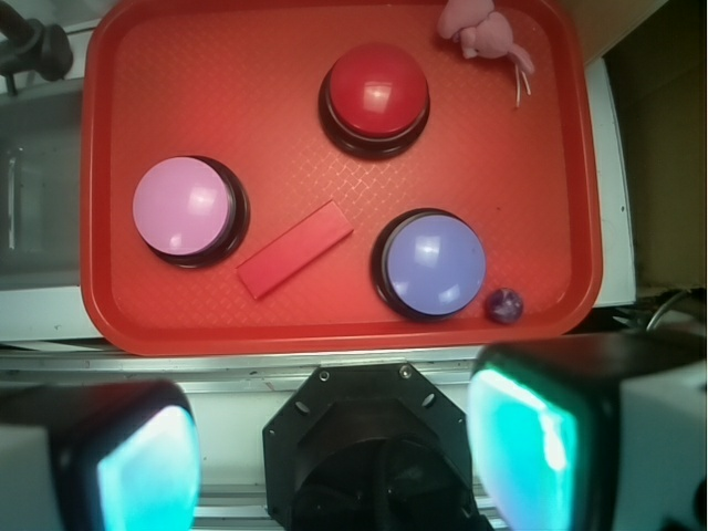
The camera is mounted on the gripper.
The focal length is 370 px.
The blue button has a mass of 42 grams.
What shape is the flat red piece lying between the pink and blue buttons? It is a long, thin rectangle.
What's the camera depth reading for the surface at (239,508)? 10.9 in
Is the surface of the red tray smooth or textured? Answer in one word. Textured
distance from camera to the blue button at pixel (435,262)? 10.0 in
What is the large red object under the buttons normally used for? It is a tray, normally used for carrying or holding things such as food.
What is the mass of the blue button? The blue button has a mass of 42 grams.
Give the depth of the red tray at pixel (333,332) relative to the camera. 11.0 in
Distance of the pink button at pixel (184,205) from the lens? 10.0 in
